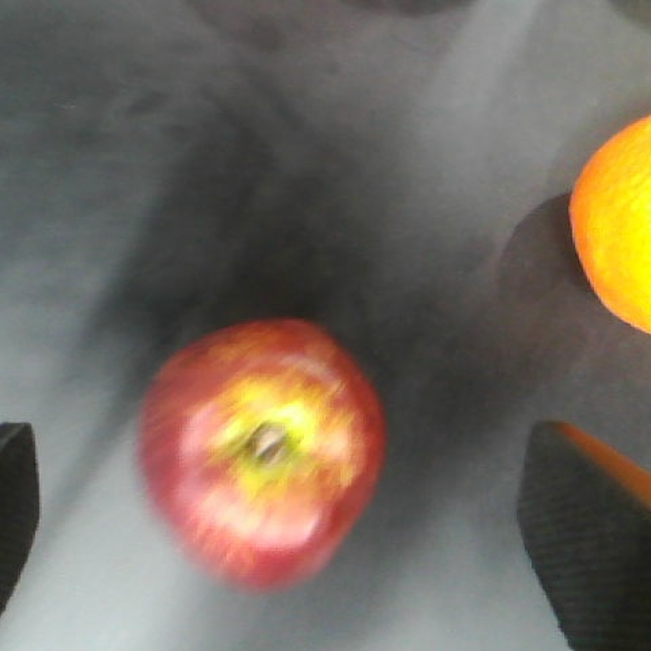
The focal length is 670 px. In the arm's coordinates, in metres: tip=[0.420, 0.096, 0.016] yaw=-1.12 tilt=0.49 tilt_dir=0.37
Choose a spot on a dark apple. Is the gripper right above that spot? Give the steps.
Dark apple: pixel (262, 440)
Where the gripper would land: (271, 446)
Offset right in the image ≈ -0.003 m
Offset up in the image ≈ 0.001 m
Image right, in the arm's axes = (cos(yaw), sin(yaw)) = (cos(-1.12), sin(-1.12)) = (0.436, -0.900)
Image up, in the arm's axes = (-sin(yaw), cos(yaw)) = (0.900, 0.436)
Move = offset right × image right + offset up × image up = -0.003 × (0.436, -0.900) + 0.001 × (0.900, 0.436) = (0.000, 0.003) m
Goal = tip + move = (0.420, 0.096) + (0.000, 0.003) = (0.420, 0.099) m
Distance to move = √(0.000² + 0.003²) = 0.003 m
Lined up (within 0.02 m)? 0.003 < 0.02, so yes
